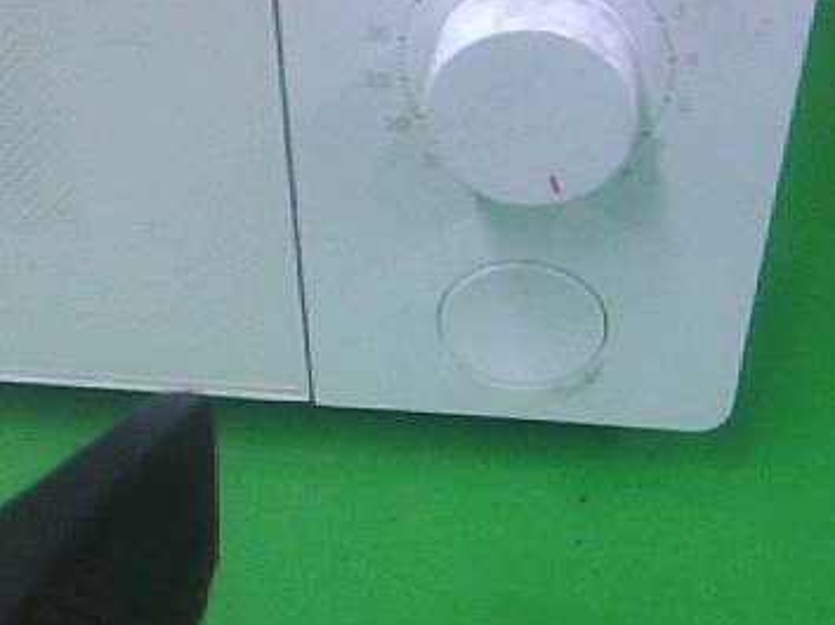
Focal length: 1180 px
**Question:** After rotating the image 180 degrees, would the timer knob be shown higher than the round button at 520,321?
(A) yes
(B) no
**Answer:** B

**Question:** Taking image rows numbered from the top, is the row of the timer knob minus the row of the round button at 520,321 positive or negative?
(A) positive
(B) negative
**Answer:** B

